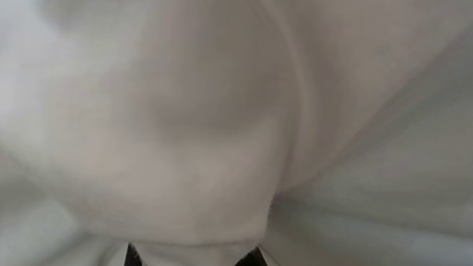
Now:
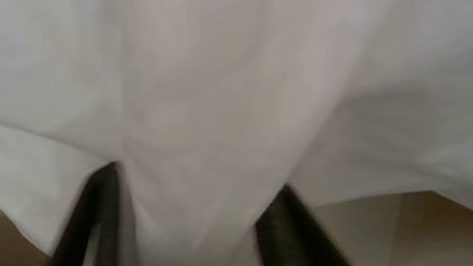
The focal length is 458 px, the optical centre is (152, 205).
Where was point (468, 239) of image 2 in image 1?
out of view
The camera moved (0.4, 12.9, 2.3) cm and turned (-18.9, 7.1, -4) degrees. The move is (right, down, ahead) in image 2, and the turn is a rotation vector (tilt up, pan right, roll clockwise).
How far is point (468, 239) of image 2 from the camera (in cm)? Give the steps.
Same point in image 1: out of view, so can't triangulate
Depth ≈ 59.9 cm
